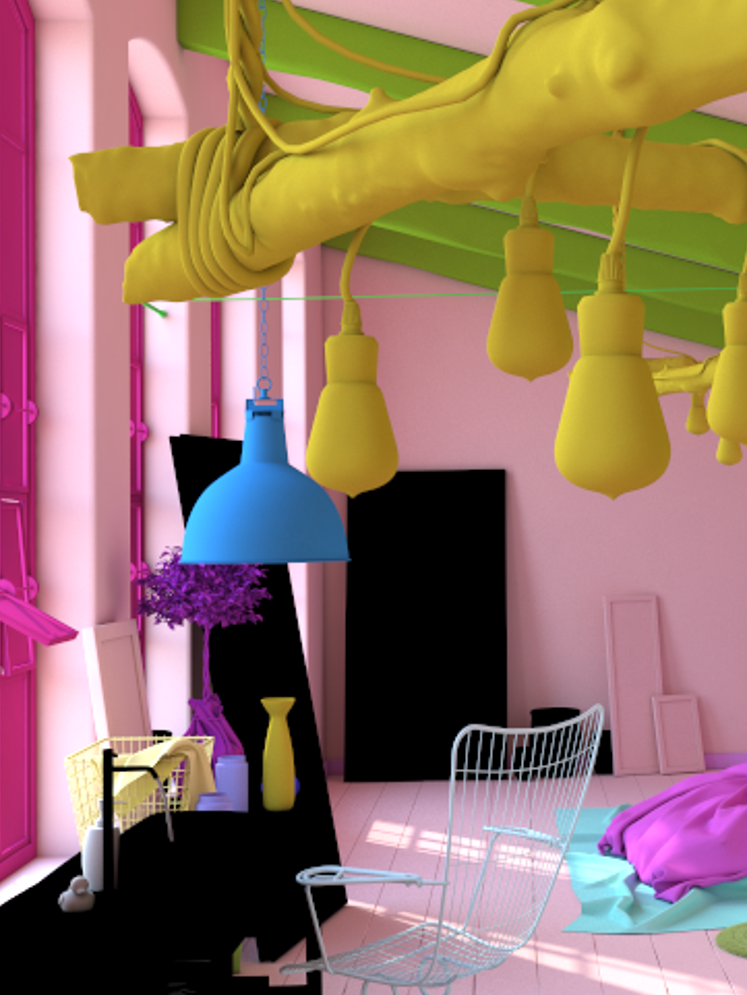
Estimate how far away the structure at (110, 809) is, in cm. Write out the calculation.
Opposite edges: (109, 747), (109, 890)
True span ≈ 39.0 cm
Apparent span = 890 - 747 = 143 px
Focal length ≈ 1840 px
Distance from the camera = focal length * true span / apparent span = 1840 * 39.0 / 143 = 501.8 cm
